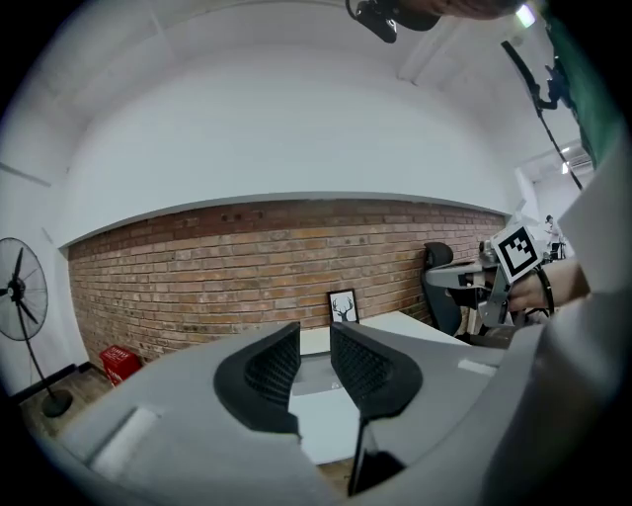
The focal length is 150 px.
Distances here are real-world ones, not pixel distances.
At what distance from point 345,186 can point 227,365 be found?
72.6 cm

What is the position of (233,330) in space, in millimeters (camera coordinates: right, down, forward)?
(-440, 426, 678)

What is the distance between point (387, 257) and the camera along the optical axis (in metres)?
0.836

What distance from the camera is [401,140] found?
2.438 ft

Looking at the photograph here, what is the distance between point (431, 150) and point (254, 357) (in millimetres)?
1361

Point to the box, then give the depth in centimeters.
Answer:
[314, 376], 41.2 centimeters

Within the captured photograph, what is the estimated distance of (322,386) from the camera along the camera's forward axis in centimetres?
35.4

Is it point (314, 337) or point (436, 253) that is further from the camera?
point (436, 253)

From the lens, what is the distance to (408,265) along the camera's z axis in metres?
0.858

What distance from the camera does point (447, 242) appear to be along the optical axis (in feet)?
3.066

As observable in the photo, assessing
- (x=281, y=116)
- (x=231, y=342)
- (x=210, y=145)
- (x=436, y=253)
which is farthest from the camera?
(x=436, y=253)

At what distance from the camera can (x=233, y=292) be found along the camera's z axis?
0.692 metres

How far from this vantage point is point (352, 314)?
2.429 ft

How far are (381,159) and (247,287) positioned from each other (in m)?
0.986

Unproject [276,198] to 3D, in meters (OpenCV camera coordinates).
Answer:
(-0.190, -0.250, 0.671)

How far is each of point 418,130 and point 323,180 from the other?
91.3 cm

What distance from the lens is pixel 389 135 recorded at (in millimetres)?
729
